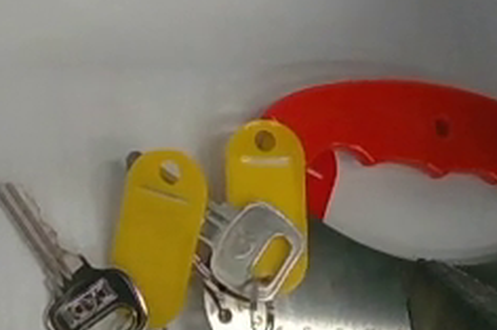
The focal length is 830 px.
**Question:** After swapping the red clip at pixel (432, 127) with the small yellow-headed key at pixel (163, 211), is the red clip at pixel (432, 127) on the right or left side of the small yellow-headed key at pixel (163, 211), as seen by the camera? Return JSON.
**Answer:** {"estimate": "left"}

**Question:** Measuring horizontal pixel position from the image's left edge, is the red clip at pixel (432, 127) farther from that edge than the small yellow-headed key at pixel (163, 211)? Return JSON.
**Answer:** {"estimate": "yes"}

